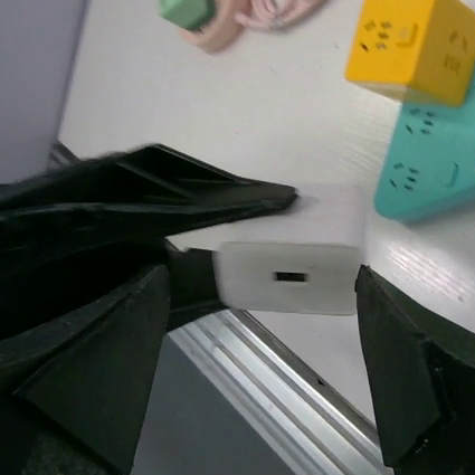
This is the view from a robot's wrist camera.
Is it true or false that the yellow cube at (418, 39) lies on the side of the mint-green plug opposite the left?
Answer: true
If the teal mountain-shaped power strip were shoved to the left across the picture, would it head toward the edge or the middle?
Answer: the middle
If this photo were flipped left-to-right, on which side would the teal mountain-shaped power strip appear, left or right?
Answer: left
If a cord tied at the lens exactly reached the mint-green plug, would it be too short for the yellow cube at (418, 39)?
Answer: no
To tap the mint-green plug on the edge nearest to the gripper, which edge should the gripper aim for, left or right as seen by the camera?
Answer: right
With a gradient filter shading the upper part of the frame, which of the teal mountain-shaped power strip or the yellow cube at (418, 39) receives heavier shading?
Answer: the yellow cube
